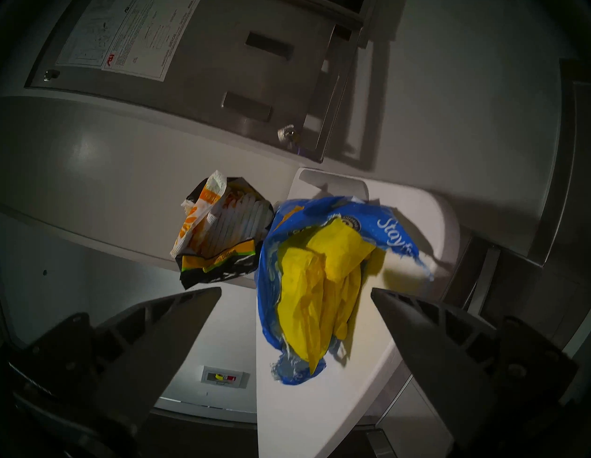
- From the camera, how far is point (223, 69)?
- 14.6 inches
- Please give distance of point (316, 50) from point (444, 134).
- 14.6 inches
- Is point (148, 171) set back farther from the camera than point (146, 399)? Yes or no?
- Yes
